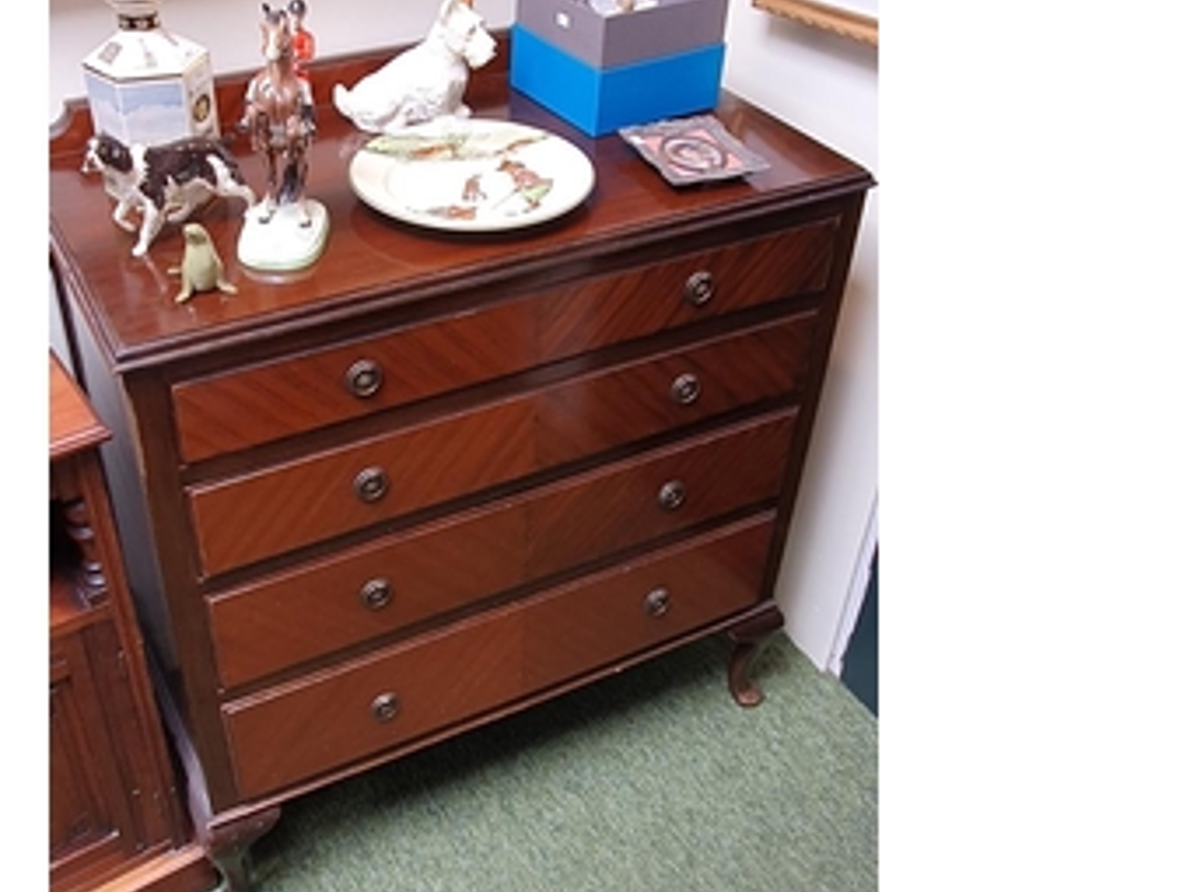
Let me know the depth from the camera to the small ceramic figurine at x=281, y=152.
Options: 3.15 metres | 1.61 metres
1.61 metres
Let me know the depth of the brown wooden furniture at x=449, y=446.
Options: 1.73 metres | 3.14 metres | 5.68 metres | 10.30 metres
1.73 metres
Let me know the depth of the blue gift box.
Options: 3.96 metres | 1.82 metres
1.82 metres
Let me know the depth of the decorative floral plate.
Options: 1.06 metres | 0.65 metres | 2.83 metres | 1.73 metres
1.73 metres
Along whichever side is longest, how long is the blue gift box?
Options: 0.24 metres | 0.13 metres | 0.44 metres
0.24 metres
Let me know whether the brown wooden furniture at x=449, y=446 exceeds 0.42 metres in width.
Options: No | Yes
Yes
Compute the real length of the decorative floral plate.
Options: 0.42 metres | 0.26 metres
0.26 metres
